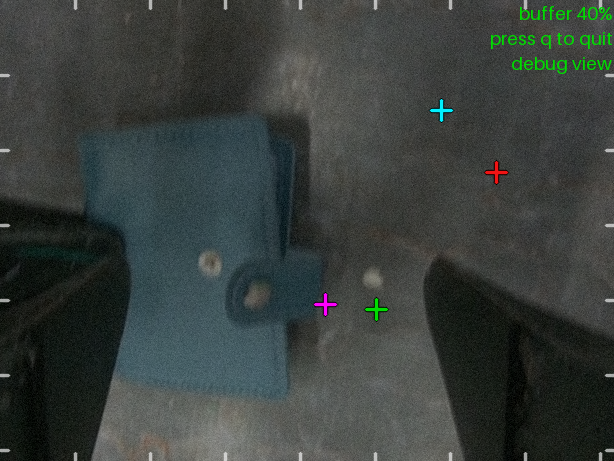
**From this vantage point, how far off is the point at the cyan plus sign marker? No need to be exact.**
About 172 millimetres.

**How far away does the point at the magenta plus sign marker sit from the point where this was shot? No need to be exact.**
About 200 millimetres.

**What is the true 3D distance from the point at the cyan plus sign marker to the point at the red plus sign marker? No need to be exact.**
About 27 millimetres.

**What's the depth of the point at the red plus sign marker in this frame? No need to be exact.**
About 171 millimetres.

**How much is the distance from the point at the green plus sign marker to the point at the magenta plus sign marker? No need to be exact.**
About 19 millimetres.

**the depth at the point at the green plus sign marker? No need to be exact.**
About 194 millimetres.

